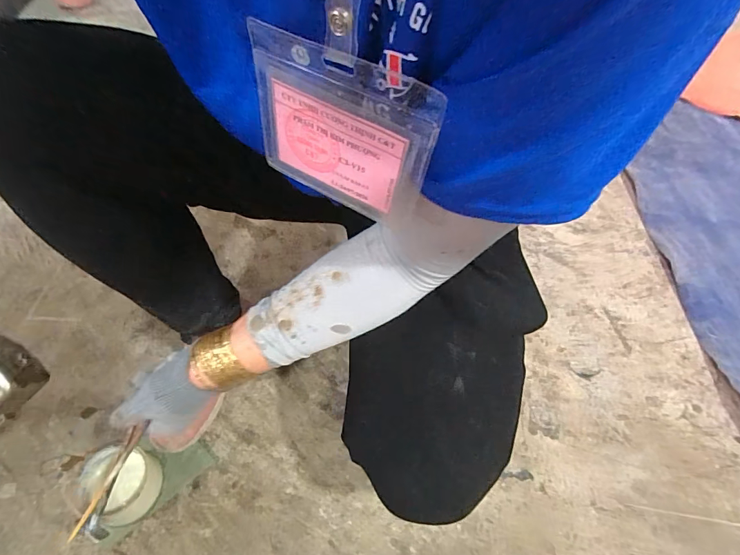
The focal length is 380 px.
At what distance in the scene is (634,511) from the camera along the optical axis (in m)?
0.51

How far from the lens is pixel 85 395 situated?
54.4 centimetres

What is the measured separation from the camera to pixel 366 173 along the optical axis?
8.16 inches

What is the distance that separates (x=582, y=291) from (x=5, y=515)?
3.066 feet

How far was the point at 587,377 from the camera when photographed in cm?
62.9

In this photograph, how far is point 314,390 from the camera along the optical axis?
57.2 centimetres

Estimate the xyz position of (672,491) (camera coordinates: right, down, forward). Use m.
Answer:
(0.402, 0.287, 0.533)

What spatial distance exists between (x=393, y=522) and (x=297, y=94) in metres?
0.49

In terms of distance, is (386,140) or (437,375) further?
(437,375)

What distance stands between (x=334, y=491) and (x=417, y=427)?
0.24 m

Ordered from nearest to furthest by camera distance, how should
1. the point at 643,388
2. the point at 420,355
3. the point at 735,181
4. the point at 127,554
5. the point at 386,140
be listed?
the point at 386,140, the point at 420,355, the point at 127,554, the point at 643,388, the point at 735,181

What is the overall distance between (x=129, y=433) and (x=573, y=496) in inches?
21.60

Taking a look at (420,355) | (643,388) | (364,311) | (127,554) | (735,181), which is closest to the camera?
(364,311)

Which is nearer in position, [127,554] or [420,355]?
[420,355]

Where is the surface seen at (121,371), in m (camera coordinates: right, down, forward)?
(-0.390, 0.146, 0.570)

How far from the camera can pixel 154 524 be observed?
1.469 feet

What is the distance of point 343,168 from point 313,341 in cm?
15.7

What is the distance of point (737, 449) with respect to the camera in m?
0.58

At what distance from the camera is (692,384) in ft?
2.09

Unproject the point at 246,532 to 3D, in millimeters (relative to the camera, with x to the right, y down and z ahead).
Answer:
(-153, 314, 453)

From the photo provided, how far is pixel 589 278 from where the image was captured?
30.11 inches

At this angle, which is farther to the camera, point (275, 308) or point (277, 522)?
point (277, 522)

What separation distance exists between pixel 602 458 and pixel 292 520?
43.3cm
